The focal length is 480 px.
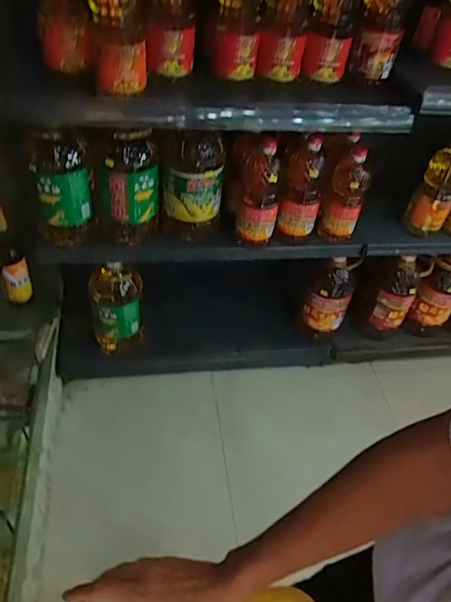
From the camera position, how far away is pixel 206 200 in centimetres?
120.5

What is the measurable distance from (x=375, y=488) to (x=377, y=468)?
0.017 metres

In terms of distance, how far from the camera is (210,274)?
4.475 ft

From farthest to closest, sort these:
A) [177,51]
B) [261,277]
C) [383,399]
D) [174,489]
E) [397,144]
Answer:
[383,399] → [174,489] → [261,277] → [397,144] → [177,51]

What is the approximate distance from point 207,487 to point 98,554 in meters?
0.387

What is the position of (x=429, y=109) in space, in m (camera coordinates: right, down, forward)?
(0.453, -0.427, 1.057)

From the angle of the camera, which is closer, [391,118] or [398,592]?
[398,592]

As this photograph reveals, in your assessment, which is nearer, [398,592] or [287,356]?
[398,592]

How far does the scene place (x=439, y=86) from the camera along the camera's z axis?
1.036m

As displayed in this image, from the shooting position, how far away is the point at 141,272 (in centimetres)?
136.0

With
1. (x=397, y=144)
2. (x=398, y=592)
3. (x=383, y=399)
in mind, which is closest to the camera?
(x=398, y=592)

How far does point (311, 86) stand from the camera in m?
1.133

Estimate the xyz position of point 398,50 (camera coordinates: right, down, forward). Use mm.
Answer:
(389, -564, 1071)

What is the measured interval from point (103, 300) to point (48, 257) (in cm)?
19.6

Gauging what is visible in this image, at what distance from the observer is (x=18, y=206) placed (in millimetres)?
1225

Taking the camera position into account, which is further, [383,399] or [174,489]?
[383,399]

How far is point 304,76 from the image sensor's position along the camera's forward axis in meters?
1.140

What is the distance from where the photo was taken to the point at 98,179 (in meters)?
1.150

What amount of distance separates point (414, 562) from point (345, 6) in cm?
108.0

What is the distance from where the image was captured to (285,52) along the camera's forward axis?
1.062 metres

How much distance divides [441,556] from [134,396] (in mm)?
1245

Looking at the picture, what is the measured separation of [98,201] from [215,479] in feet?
3.227

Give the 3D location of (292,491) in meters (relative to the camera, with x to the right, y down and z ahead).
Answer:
(0.224, 0.640, 1.596)
